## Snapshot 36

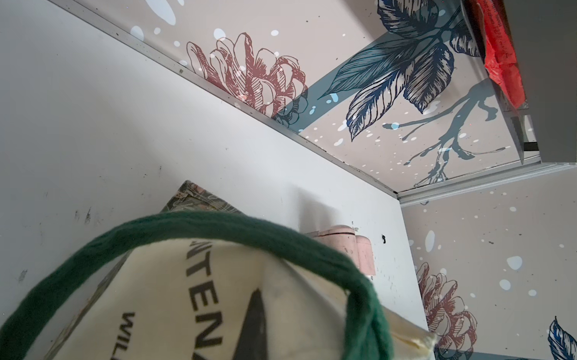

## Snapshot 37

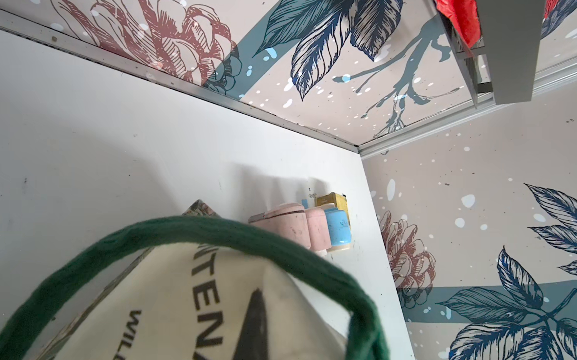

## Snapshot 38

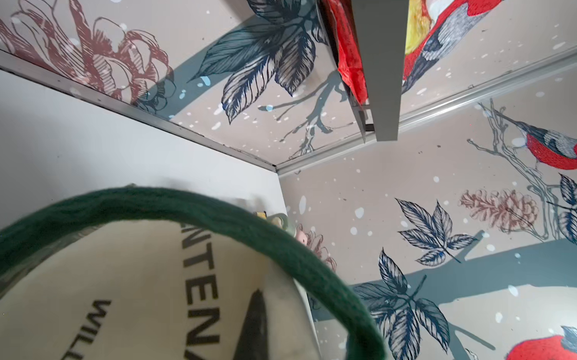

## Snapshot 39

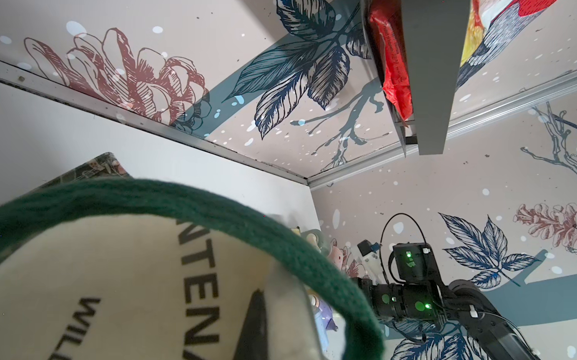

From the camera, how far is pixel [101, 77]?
314 millimeters
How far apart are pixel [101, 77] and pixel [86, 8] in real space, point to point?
95 millimeters
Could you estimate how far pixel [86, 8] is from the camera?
237 millimeters
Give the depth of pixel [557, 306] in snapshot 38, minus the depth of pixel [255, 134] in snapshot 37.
232 millimeters
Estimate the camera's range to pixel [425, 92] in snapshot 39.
251 millimeters
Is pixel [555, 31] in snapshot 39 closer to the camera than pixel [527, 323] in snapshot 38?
Yep
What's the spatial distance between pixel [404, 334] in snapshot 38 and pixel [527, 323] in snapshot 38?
292 millimeters
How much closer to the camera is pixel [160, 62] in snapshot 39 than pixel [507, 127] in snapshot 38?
461 millimeters
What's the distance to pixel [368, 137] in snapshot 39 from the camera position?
804 millimeters
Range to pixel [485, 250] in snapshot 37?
738 millimeters
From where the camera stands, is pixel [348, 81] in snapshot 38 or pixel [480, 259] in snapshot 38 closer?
Pixel [348, 81] in snapshot 38
